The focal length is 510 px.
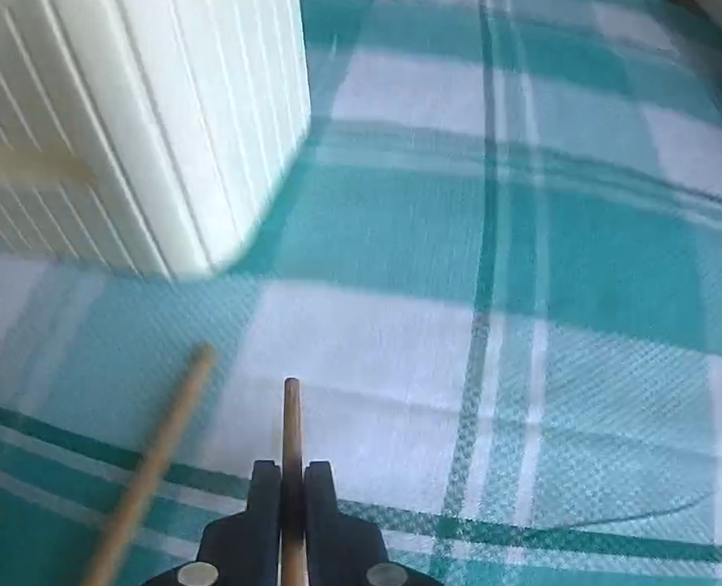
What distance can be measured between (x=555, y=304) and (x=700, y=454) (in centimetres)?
8.0

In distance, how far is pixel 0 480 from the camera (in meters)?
0.138

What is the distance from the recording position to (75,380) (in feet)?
0.532

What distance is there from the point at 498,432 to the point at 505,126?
16.0 cm

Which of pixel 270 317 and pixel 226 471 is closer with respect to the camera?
pixel 226 471

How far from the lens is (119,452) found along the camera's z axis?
0.148m

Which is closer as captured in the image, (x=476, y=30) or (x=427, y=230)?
(x=427, y=230)

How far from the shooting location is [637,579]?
12.4cm

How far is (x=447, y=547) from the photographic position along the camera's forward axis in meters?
0.133

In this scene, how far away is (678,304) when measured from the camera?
183 millimetres

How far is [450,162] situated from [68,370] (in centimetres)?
18.3

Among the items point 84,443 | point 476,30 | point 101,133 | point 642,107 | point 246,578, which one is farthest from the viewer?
point 476,30

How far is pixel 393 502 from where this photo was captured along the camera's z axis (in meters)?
0.141

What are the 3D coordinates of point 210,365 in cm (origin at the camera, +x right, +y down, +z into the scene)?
(-5.1, 2.4, 16.7)

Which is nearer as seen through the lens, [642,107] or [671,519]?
[671,519]

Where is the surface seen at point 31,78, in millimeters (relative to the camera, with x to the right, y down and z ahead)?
(-87, -62, 110)

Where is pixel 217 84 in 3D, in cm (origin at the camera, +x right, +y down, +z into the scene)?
(-4.2, -6.5, 14.4)

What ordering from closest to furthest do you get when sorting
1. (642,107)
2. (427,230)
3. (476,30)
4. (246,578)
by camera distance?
1. (246,578)
2. (427,230)
3. (642,107)
4. (476,30)

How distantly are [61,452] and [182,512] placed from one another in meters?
0.051

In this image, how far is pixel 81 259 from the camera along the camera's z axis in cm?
18.8

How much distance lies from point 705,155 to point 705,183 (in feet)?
0.097

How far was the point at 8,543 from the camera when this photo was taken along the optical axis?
0.125 metres

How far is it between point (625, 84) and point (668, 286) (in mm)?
166
